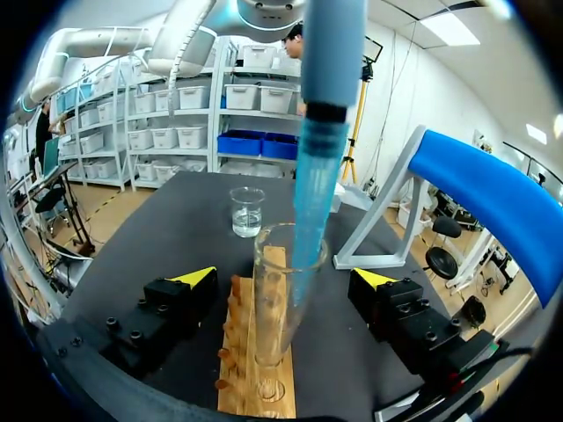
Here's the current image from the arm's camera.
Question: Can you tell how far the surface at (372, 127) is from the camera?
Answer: About 2.09 m

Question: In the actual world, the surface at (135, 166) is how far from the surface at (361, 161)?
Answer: About 3.03 m

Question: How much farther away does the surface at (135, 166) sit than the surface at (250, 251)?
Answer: About 1.48 m

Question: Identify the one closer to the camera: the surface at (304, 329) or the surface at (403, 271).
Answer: The surface at (304, 329)

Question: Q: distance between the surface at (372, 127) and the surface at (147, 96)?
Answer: About 2.73 m

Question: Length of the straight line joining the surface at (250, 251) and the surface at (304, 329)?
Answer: About 0.17 m

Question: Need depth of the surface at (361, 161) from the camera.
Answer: About 2.31 m

